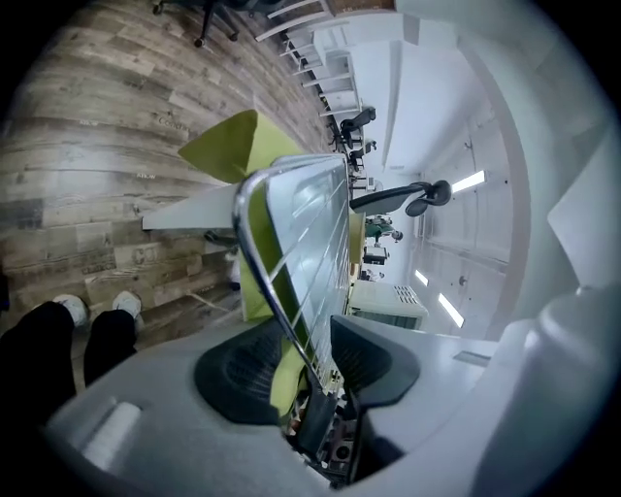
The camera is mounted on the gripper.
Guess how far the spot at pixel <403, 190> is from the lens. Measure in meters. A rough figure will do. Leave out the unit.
0.44
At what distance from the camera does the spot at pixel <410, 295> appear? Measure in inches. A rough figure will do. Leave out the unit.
18
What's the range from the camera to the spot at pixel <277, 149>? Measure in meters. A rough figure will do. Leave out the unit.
0.09
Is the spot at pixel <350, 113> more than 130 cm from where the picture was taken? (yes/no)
yes
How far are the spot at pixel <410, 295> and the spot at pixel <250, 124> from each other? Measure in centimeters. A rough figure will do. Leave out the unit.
63
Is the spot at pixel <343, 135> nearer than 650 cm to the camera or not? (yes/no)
yes
